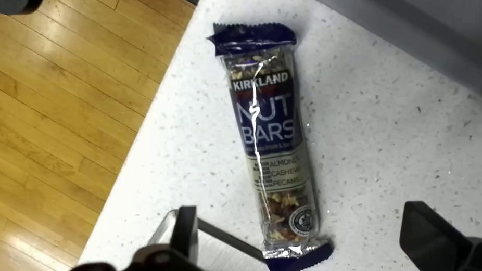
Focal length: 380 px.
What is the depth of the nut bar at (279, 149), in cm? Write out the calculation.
Physical span ≈ 15.5 cm
Edge pixels: (248, 24), (309, 267)
Span in the image = √((309 − 248)² + (267 − 24)²) = 251 px
Depth = focal length × physical span / span in the image = 380 × 15.5 / 251 = 23.5 cm
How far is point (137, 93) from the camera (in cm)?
118.3
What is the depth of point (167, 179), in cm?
25.9
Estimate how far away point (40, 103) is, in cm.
125.9
